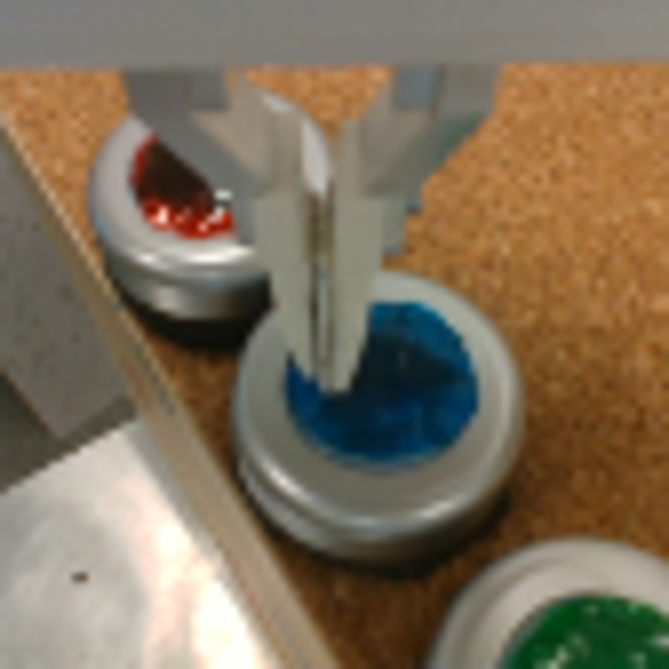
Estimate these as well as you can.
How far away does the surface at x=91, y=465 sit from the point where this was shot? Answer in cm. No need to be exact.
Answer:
Depth: 65 cm.
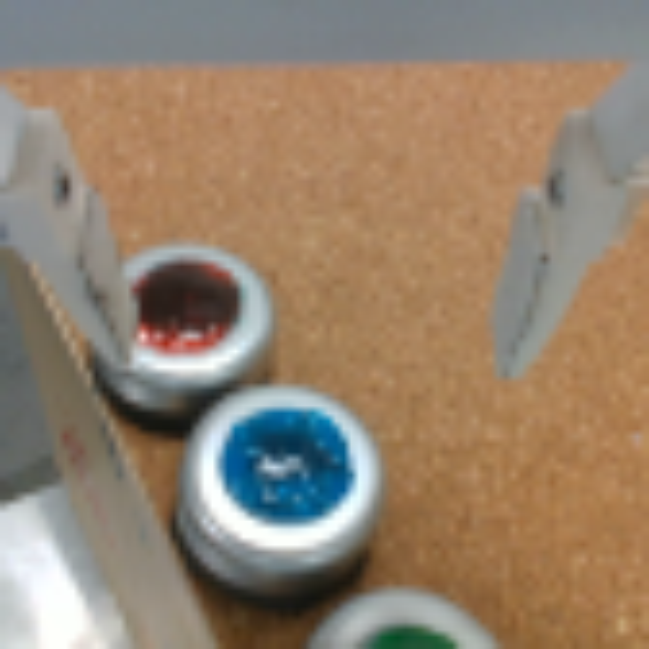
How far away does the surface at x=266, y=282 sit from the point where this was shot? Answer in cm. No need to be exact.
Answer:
Depth: 36 cm.
